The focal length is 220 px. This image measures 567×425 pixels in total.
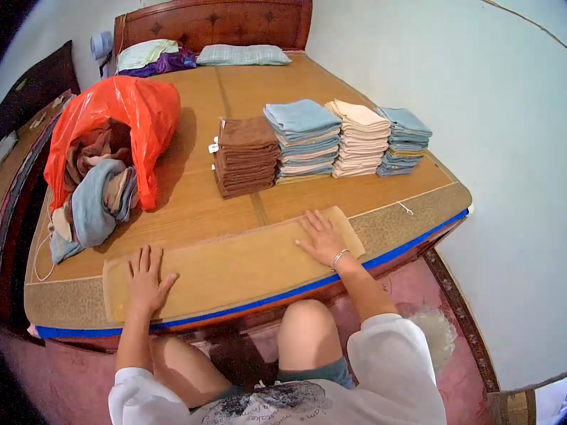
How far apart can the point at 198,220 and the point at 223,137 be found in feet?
0.706

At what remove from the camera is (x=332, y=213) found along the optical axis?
565mm

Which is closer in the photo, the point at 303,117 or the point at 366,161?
the point at 303,117

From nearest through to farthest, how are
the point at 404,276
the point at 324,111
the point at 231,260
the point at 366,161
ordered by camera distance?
the point at 231,260
the point at 324,111
the point at 366,161
the point at 404,276

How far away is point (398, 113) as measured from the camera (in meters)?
0.628

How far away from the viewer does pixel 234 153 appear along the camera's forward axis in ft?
1.597

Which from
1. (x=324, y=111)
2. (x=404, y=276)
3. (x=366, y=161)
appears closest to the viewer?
(x=324, y=111)

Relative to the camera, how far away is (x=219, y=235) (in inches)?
20.00

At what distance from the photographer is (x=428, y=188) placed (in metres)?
0.675

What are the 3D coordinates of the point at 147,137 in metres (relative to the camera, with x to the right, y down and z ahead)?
(-0.332, -0.175, 0.427)

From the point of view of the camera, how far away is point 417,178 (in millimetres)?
705

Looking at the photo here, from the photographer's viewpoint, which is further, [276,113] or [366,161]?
[366,161]

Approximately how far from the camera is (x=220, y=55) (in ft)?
3.977

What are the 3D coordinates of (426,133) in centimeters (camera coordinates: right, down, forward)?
(47.2, -26.3, 57.4)

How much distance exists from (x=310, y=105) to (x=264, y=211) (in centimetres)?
33.1

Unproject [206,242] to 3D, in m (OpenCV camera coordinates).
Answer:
(-0.187, 0.073, 0.499)

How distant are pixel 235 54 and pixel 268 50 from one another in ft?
0.801

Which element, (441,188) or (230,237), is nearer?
(230,237)

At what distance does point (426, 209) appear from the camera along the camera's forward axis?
61.4 cm

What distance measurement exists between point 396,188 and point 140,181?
0.764 m

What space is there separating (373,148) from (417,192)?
23.5 centimetres

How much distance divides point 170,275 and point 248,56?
1505mm

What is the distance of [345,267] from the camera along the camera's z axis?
1.436 feet
